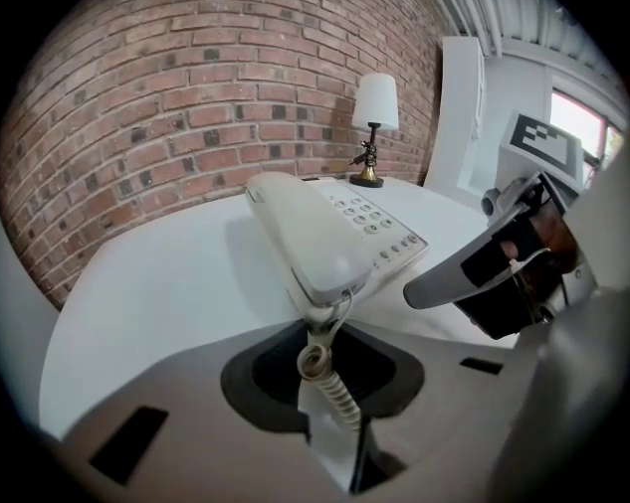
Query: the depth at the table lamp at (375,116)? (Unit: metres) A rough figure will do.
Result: Estimated at 0.33 metres.
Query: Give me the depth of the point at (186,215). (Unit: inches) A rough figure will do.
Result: About 12 inches from the camera.
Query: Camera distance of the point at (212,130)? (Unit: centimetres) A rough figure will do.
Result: The point at (212,130) sits about 27 centimetres away.
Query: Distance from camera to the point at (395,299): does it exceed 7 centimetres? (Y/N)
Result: Y
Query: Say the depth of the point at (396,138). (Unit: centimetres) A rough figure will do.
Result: Approximately 62 centimetres.
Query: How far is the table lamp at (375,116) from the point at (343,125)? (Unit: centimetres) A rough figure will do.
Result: roughly 16 centimetres
